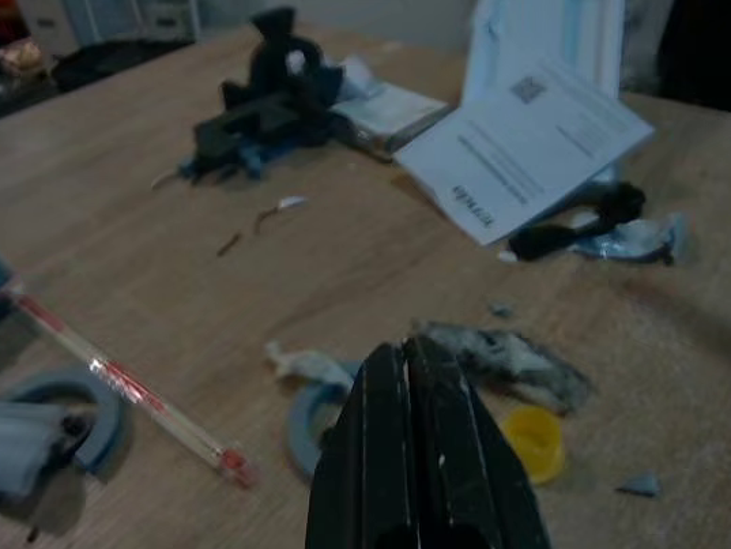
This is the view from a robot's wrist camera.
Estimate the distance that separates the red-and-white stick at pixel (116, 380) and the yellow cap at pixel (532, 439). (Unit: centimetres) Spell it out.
twenty-one centimetres
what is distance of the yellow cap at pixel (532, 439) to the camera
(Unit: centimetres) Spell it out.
twenty-five centimetres
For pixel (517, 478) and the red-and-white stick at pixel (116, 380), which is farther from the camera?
the red-and-white stick at pixel (116, 380)
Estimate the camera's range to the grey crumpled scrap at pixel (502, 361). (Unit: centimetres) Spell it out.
twenty-six centimetres
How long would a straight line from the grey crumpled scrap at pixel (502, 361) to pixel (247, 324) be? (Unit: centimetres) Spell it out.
fourteen centimetres
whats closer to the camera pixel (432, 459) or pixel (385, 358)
pixel (432, 459)
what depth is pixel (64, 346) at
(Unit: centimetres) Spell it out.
thirty-one centimetres
